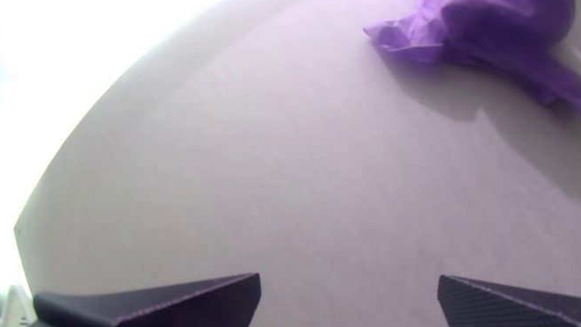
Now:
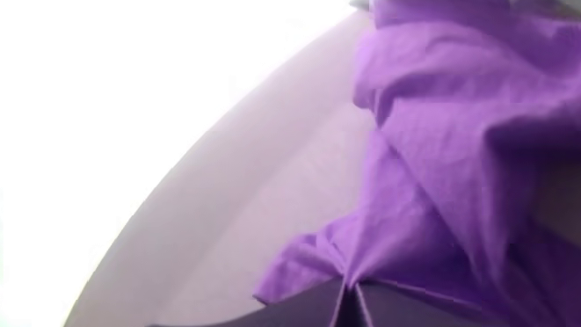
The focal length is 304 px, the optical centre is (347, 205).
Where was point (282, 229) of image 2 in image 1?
[301, 26]
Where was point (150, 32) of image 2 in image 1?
out of view
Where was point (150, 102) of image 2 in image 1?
out of view
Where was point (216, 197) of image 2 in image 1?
[259, 9]
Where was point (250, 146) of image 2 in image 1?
out of view
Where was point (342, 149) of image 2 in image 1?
out of view
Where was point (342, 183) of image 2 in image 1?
[344, 11]
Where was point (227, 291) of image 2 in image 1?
[257, 53]
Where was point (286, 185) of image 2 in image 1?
[309, 7]
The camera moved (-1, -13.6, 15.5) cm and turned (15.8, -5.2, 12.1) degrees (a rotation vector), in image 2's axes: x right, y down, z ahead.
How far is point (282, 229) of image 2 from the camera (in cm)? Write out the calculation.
In image 1: (301, 26)
Lens distortion: too large to triangulate
Depth by eye ≈ 24.3 cm
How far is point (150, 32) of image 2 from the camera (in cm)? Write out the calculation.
In image 1: out of view, so can't triangulate
Depth by eye ≈ 29.9 cm
